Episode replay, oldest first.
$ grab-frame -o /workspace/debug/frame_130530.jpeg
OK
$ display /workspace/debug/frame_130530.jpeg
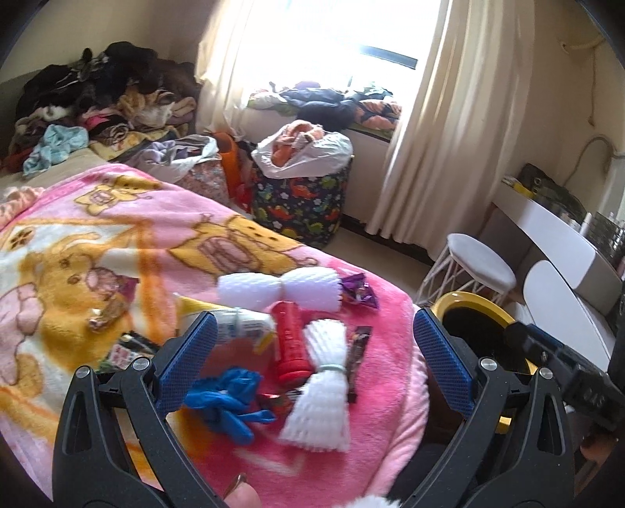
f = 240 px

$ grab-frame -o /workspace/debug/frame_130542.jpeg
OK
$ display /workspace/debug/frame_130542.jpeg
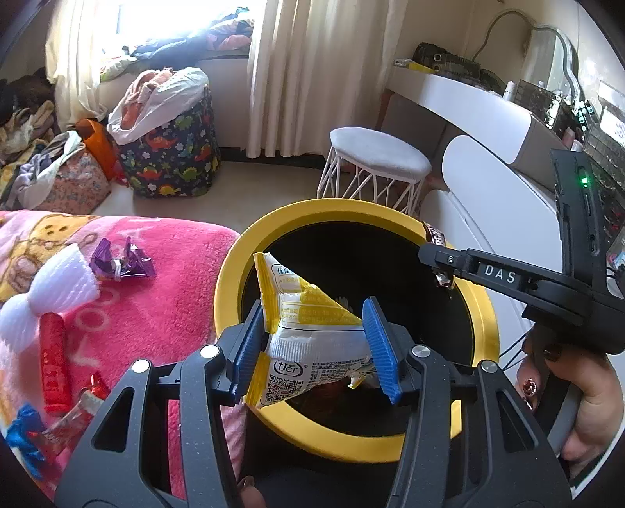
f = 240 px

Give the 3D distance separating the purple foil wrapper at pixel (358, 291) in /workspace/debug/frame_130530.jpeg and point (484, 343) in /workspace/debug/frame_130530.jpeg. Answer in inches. 12.1
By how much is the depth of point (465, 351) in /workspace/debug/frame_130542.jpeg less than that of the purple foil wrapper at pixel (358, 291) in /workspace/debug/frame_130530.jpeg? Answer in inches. 5.0
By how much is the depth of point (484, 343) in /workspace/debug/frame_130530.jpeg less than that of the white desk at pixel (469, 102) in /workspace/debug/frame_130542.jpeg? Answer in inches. 4.5
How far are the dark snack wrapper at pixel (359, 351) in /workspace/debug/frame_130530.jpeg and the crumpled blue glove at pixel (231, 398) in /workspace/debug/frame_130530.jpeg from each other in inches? 5.1
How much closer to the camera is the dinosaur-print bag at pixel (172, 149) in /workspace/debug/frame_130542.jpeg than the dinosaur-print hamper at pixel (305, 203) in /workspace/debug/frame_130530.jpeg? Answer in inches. 13.1
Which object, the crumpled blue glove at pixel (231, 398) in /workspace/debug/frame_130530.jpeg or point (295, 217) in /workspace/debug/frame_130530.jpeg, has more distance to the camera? point (295, 217) in /workspace/debug/frame_130530.jpeg
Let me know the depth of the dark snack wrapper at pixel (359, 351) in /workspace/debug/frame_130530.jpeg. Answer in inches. 8.5
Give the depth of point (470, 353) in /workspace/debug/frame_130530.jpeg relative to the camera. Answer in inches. 2.8
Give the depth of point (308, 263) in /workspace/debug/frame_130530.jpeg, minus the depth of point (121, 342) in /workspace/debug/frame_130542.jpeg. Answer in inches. 9.1
